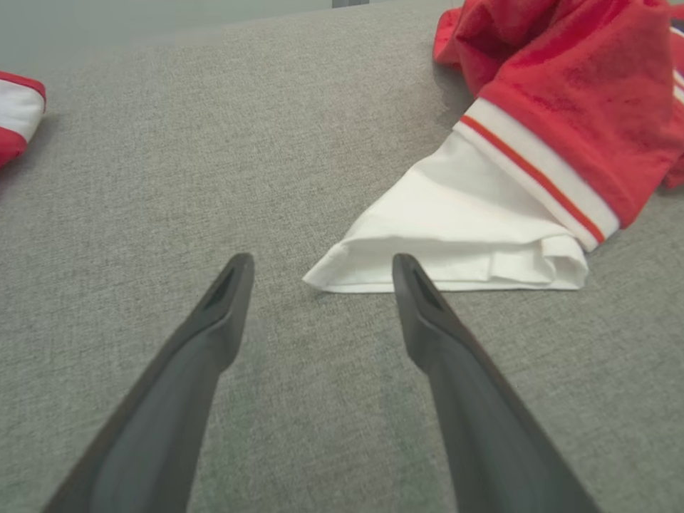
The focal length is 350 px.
### Give me the depth of the surface at (112, 112). Report lengths in centimetres.
20.1 cm

### How much further away from here is the surface at (220, 63) than the surface at (40, 477) (centimetres)?
14.2 cm

### Using depth, how far is the surface at (420, 387) from the surface at (40, 477) (centimetres)?
12.6 cm

### What's the distance from my viewpoint to the surface at (20, 241) (centimetres)?
14.3 cm

### What is the depth value of the surface at (420, 387) (centimetres)?
12.3 cm

### Which of the two, the surface at (199, 204) or the surface at (452, 376), is further from the camera?
The surface at (199, 204)

